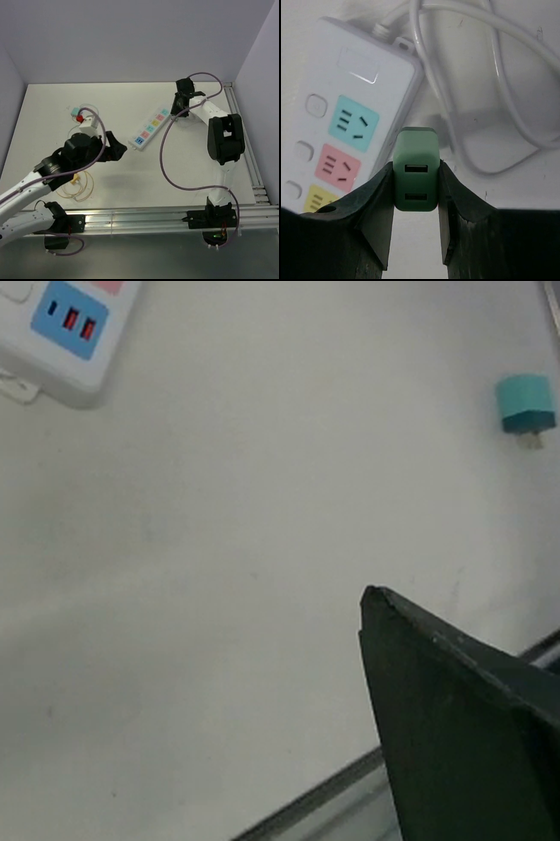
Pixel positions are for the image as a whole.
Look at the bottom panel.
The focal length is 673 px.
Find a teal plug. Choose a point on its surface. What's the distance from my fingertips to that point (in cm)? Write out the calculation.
Where the fingertips would meet: at (166, 598), depth ≈ 14.9 cm
Teal plug: at (526, 408), depth ≈ 53.9 cm
Ahead = object depth − fingertip depth = 53.9 − 14.9 = 39.0 cm
Right of the fingertips ≈ 27.6 cm
Down from the fingertips ≈ -10.6 cm
Total distance = √(ahead² + right² + down²) = √(39.0² + 27.6² + (-10.6)²) = 48.9 cm
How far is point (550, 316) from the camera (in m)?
0.629
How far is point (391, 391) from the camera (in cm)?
49.7
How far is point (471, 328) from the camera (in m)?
0.559
